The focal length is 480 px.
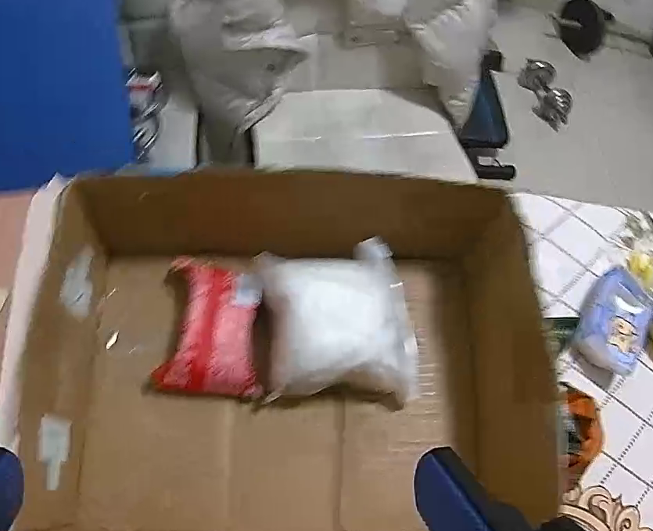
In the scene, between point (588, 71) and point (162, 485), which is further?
point (588, 71)

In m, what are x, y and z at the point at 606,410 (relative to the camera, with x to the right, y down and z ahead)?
(0.292, 0.133, 0.409)

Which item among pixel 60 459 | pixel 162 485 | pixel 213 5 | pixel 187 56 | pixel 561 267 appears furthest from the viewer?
pixel 187 56

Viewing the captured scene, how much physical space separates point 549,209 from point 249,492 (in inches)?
16.67

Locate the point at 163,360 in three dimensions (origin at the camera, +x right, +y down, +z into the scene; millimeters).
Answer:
(-129, 76, 361)

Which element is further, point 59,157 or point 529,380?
point 59,157

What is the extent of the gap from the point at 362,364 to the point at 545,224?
0.957ft

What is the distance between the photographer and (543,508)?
0.265 metres

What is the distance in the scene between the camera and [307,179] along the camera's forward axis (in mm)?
334

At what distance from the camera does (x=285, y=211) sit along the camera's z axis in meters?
0.367

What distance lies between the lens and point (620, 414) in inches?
16.15

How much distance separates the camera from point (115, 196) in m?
0.329

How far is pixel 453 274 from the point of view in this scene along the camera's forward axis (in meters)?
0.433

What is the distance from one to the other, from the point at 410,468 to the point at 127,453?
0.734 feet

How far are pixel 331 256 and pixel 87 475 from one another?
0.907ft

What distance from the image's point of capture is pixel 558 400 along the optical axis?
0.281 meters

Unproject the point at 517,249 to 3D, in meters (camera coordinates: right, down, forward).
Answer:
(0.145, -0.014, 0.342)

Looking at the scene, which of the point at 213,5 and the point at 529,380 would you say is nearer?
the point at 529,380

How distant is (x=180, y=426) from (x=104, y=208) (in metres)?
0.181

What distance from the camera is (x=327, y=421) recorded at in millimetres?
360

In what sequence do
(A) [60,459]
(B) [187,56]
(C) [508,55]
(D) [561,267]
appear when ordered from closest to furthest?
(A) [60,459] → (D) [561,267] → (B) [187,56] → (C) [508,55]

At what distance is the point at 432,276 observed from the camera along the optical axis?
0.428 m

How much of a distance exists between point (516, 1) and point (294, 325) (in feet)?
8.049
